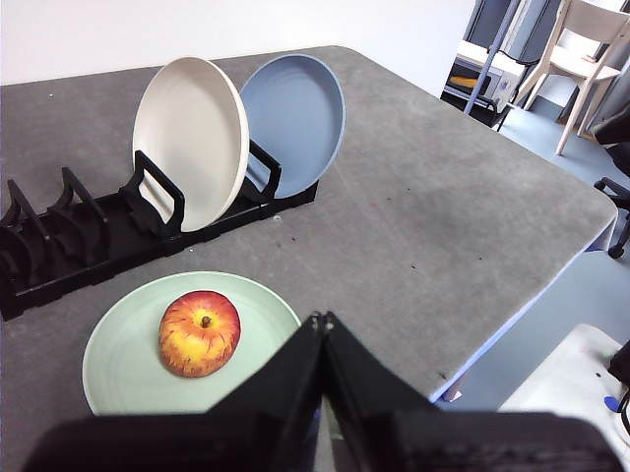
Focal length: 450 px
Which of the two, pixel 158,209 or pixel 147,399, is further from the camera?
Pixel 158,209
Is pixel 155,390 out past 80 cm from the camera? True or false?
False
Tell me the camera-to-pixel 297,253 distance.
57.4 cm
